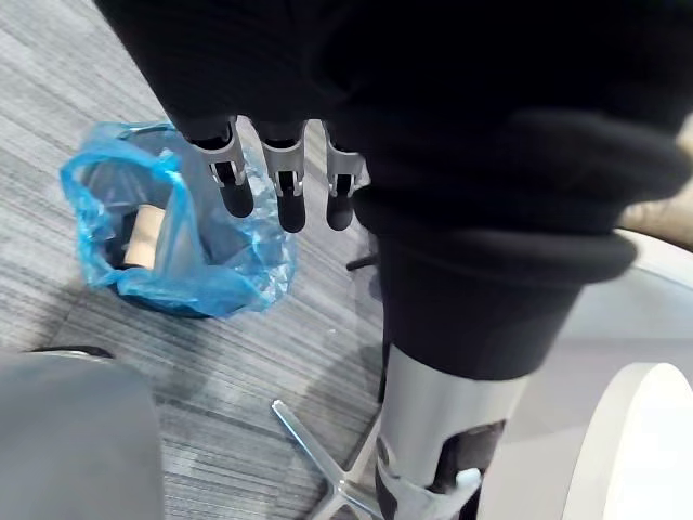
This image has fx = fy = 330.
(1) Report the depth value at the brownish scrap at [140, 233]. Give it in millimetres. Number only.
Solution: 496
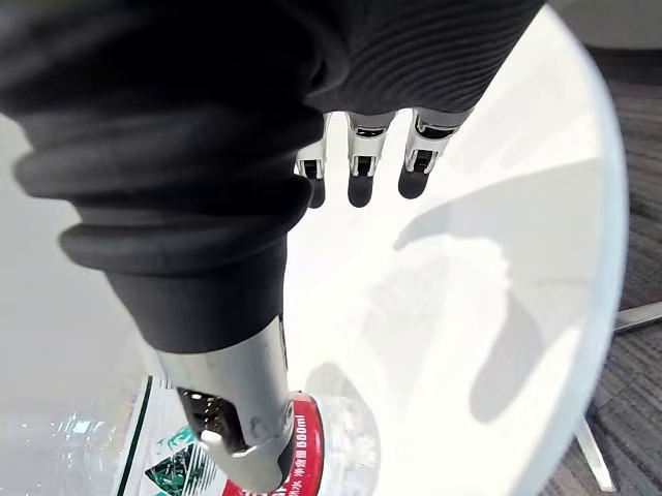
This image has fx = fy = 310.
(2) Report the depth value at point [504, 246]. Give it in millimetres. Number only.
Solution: 130
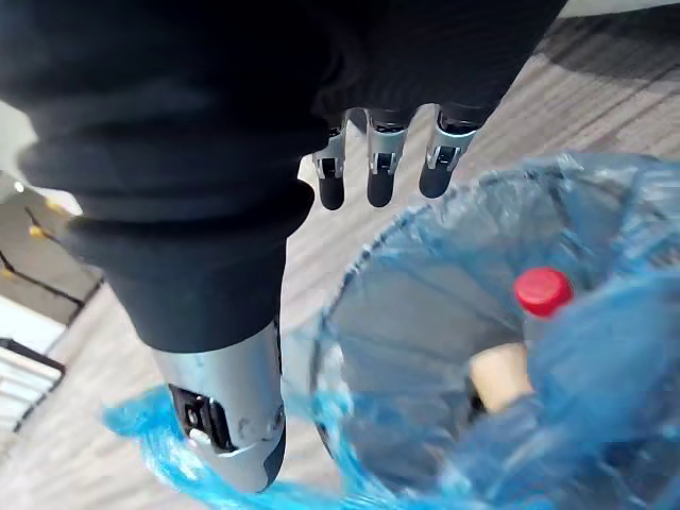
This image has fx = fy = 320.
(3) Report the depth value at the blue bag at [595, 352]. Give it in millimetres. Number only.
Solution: 125
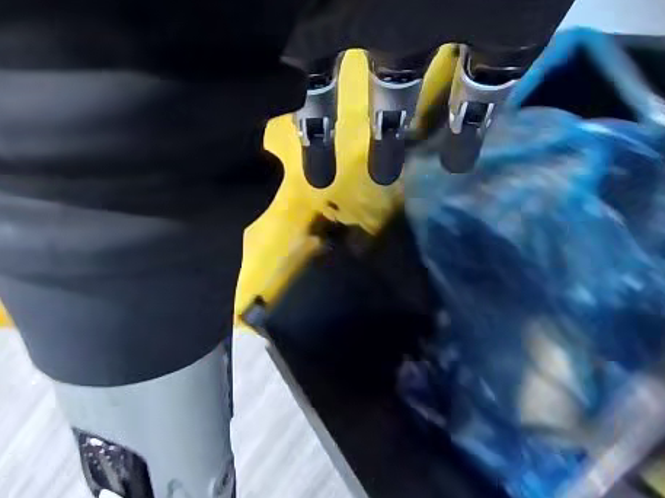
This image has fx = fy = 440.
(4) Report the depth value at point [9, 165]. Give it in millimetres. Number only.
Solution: 46
